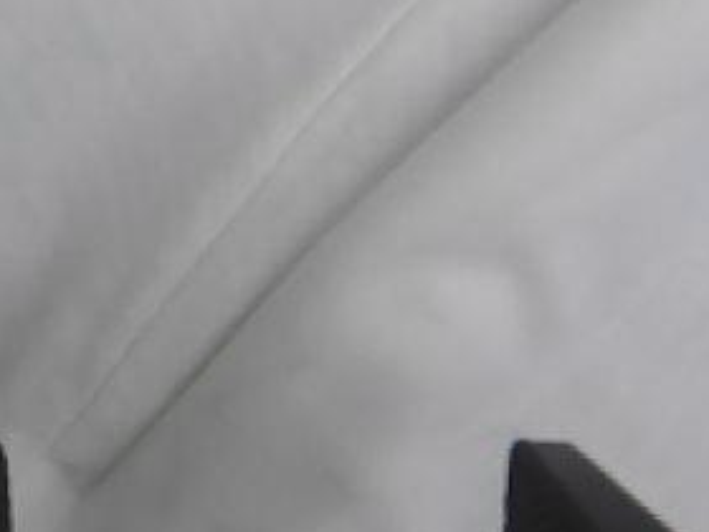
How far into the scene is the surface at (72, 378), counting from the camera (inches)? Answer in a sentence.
The distance from the camera to the surface at (72, 378) is 6.5 inches.
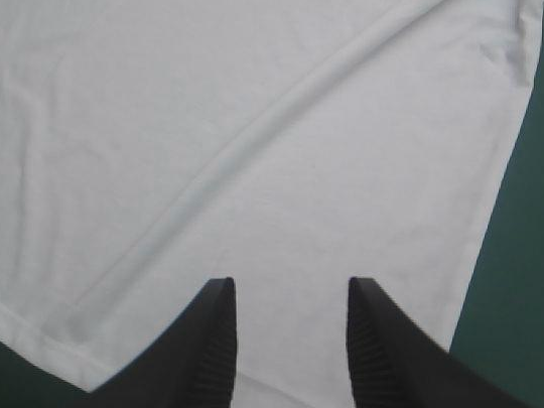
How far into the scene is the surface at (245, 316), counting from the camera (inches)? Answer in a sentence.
The distance from the camera to the surface at (245, 316) is 13.6 inches.
